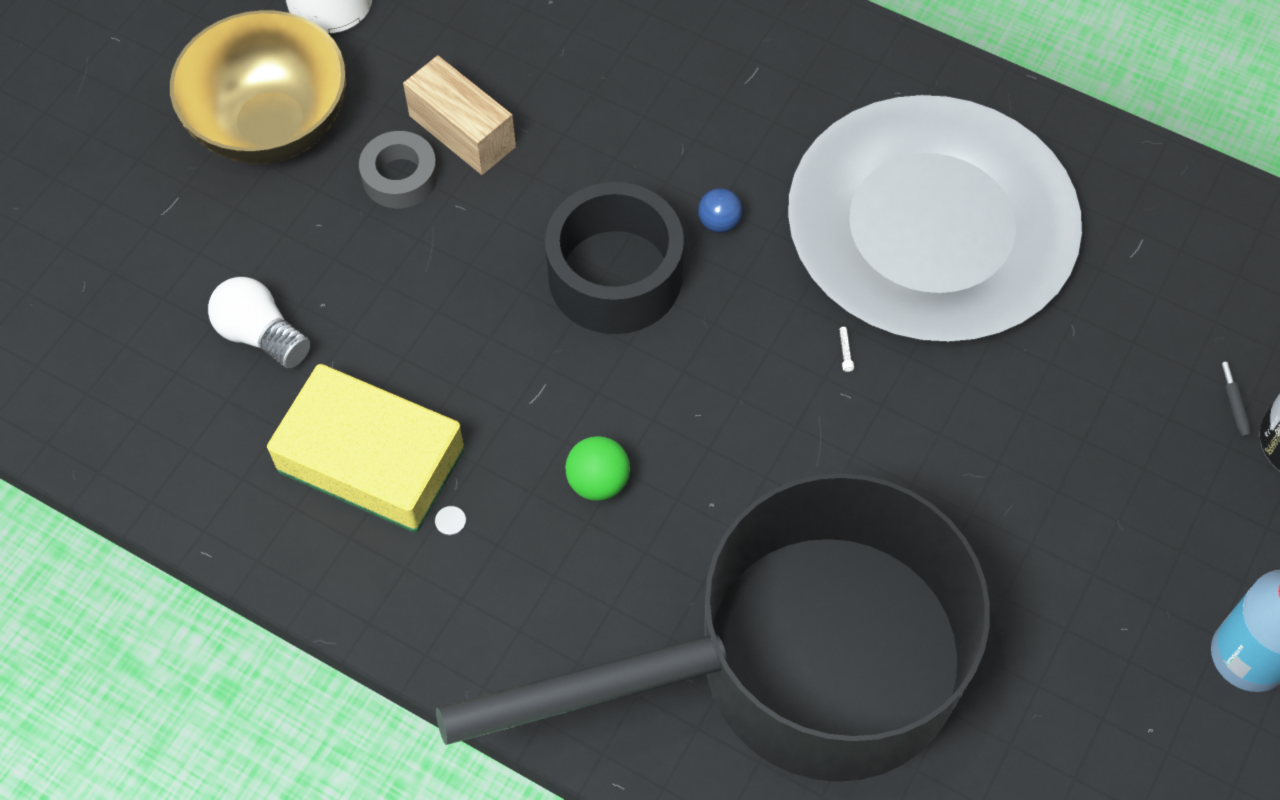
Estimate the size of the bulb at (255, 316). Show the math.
Actual span ≈ 7.5 cm
Opposite edges: (212, 295), (309, 343)
Span in the image = √((309 - 212)² + (343 - 295)²) = 108 px
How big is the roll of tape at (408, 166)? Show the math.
Actual span ≈ 5.4 cm
Opposite edges: (362, 178), (435, 160)
Span in the image = √((435 - 362)² + (178 - 160)²) = 75 px
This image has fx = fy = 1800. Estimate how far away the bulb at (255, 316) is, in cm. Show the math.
Depth = focal length · actual span / span in the image = 1800 · 7.5 / 108 = 125.0 cm
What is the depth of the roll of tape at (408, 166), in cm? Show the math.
Depth = focal length · actual span / span in the image = 1800 · 5.4 / 75 = 129.6 cm
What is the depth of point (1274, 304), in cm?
127.6
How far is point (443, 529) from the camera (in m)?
1.196
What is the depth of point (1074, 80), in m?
2.135
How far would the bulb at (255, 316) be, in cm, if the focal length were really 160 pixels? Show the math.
Depth = focal length · actual span / span in the image = 160 · 7.5 / 108 = 11.1 cm
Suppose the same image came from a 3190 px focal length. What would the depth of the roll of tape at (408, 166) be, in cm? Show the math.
Depth = focal length · actual span / span in the image = 3190 · 5.4 / 75 = 229.7 cm
